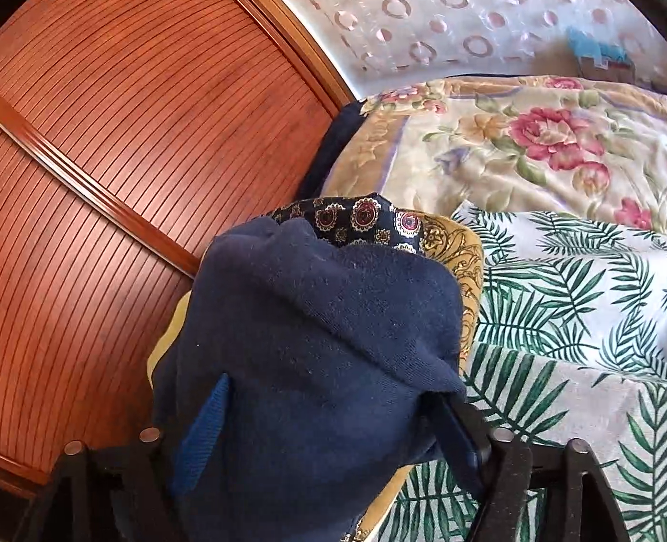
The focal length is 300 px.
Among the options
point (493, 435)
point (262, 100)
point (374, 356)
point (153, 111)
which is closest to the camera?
point (493, 435)

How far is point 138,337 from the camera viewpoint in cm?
51.9

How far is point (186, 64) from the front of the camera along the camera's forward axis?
1.651ft

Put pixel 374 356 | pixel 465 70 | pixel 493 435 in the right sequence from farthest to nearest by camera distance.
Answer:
1. pixel 465 70
2. pixel 374 356
3. pixel 493 435

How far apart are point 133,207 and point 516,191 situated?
725 millimetres

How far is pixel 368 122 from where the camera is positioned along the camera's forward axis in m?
0.76

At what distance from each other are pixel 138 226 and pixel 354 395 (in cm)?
57.9

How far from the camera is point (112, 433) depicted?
448 mm

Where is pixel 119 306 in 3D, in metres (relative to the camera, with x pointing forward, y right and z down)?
(0.486, -0.439, 0.063)

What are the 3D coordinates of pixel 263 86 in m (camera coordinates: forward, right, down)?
(0.668, -0.183, -0.503)

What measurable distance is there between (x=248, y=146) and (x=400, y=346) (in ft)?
2.31

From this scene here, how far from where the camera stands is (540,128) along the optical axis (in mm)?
490

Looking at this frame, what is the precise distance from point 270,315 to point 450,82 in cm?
94.4

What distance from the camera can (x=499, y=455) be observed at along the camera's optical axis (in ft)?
0.19

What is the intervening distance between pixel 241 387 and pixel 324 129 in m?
0.90

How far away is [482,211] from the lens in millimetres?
451

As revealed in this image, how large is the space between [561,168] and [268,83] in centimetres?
73.2

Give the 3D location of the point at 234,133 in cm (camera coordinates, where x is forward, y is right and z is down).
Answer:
(63.2, -23.6, -33.9)

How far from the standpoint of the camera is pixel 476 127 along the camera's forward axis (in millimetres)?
592

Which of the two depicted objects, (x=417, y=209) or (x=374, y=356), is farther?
(x=417, y=209)

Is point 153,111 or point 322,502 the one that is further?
point 153,111

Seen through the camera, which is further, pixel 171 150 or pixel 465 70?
pixel 465 70

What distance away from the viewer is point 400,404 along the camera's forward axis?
0.302ft
